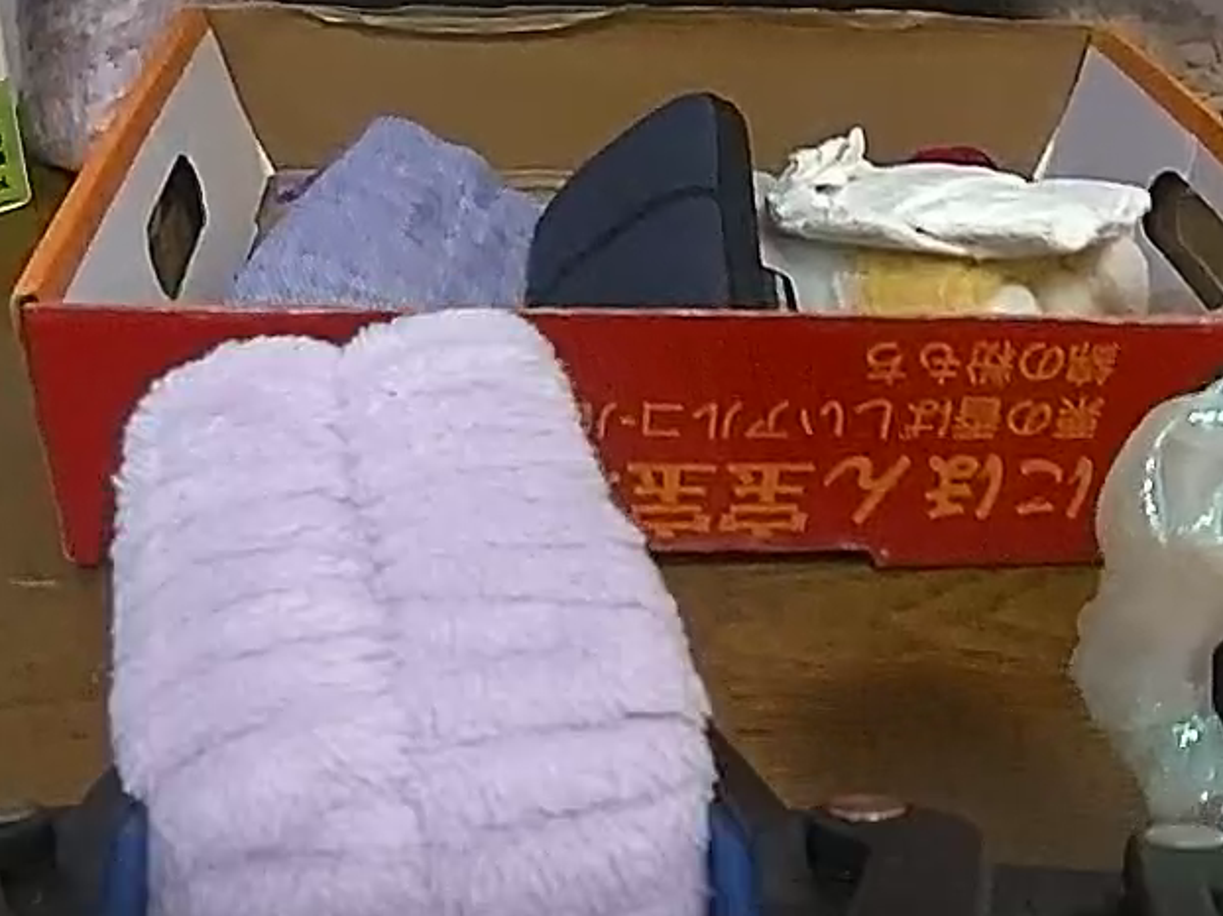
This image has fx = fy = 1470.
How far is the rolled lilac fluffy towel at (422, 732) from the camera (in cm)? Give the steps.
Actual size ≈ 5.1 cm
Endpoints: (111, 752), (705, 714)
Size in the image = √((705 - 111)² + (752 - 714)²) = 595 px
Depth = focal length · actual size / size in the image = 1470 · 5.1 / 595 = 12.6 cm
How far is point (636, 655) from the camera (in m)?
0.124
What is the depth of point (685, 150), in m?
0.380
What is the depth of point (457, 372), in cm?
15.4
